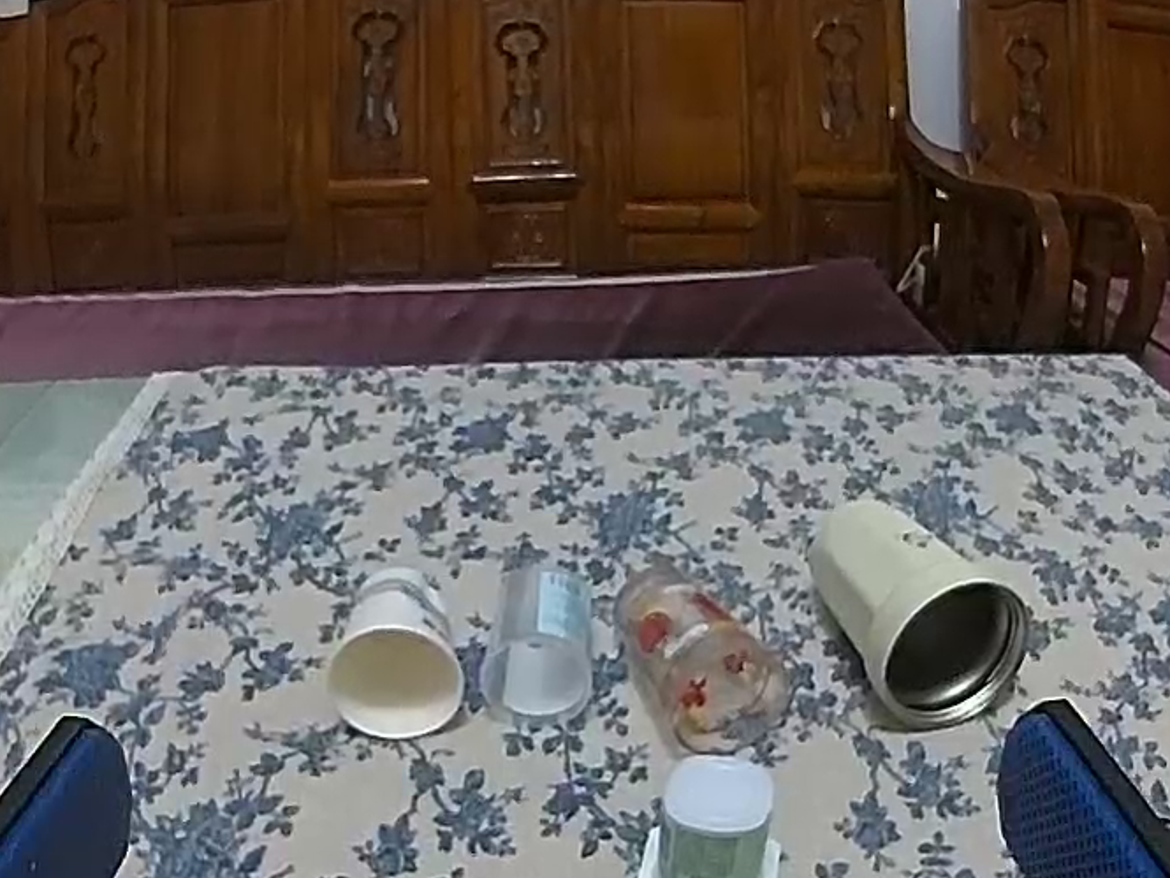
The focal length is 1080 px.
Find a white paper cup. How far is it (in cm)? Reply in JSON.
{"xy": [398, 676], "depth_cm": 54.7}
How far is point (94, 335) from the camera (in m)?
1.426
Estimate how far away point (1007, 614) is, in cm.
55.2
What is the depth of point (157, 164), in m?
1.601
